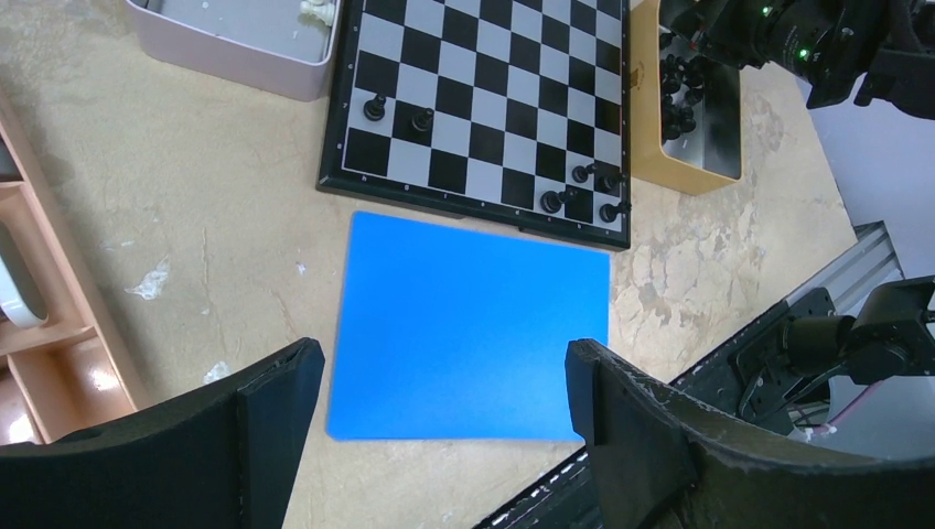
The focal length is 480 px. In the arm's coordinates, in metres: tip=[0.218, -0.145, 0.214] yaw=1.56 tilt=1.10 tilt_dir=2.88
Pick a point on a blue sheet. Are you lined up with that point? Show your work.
Blue sheet: pixel (469, 303)
Going straight down, the gripper lands at: (337, 360)
Error right in the image ≈ 0.097 m
Error up in the image ≈ 0.045 m
Image right, in the arm's axes = (cos(yaw), sin(yaw)) = (cos(1.56), sin(1.56)) = (0.011, 1.000)
Image up, in the arm's axes = (-sin(yaw), cos(yaw)) = (-1.000, 0.011)
Move = error right × image right + error up × image up = 0.097 × (0.011, 1.000) + 0.045 × (-1.000, 0.011) = (-0.044, 0.097) m
Target = tip + move = (0.218, -0.145) + (-0.044, 0.097) = (0.174, -0.048) m
Distance to move = √((-0.044)² + 0.097²) = 0.107 m
Lined up (within 0.02 m)? 0.107 ≥ 0.02, so no
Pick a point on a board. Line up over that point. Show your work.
Board: pixel (511, 65)
Going straight down, the gripper lands at: (337, 360)
Error right in the image ≈ 0.127 m
Error up in the image ≈ 0.251 m
Image right, in the arm's axes = (cos(yaw), sin(yaw)) = (cos(1.56), sin(1.56)) = (0.011, 1.000)
Image up, in the arm's axes = (-sin(yaw), cos(yaw)) = (-1.000, 0.011)
Move = error right × image right + error up × image up = 0.127 × (0.011, 1.000) + 0.251 × (-1.000, 0.011) = (-0.250, 0.130) m
Target = tip + move = (0.218, -0.145) + (-0.250, 0.130) = (-0.032, -0.015) m
Distance to move = √((-0.250)² + 0.130²) = 0.282 m
Lined up before moving (within 0.02 m)? 0.282 ≥ 0.02, so no
